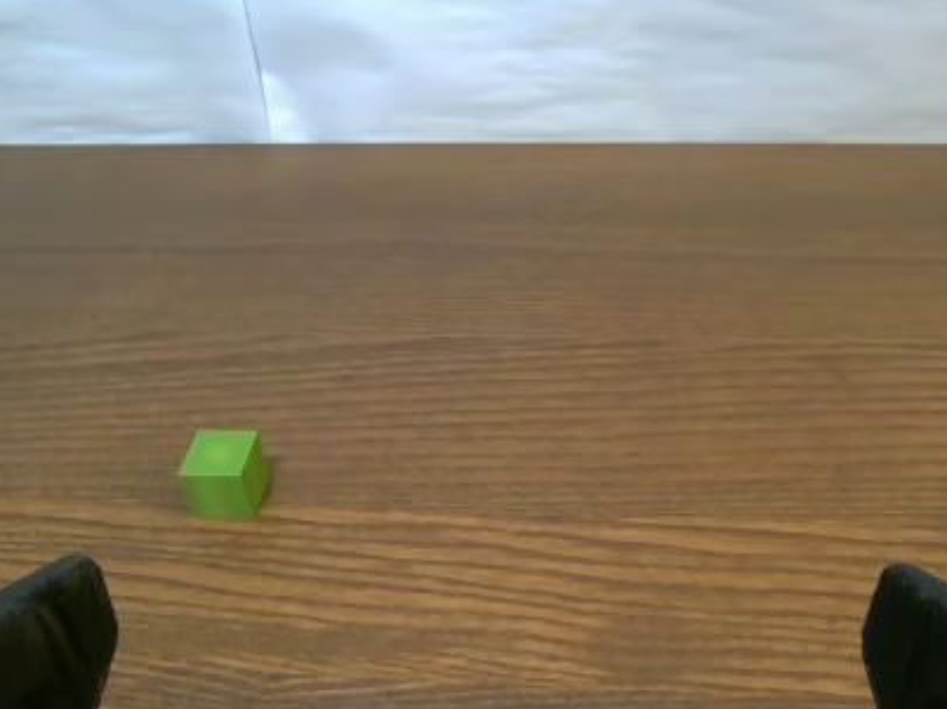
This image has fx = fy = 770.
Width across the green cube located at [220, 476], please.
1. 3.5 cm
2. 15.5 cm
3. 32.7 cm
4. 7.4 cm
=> 1.
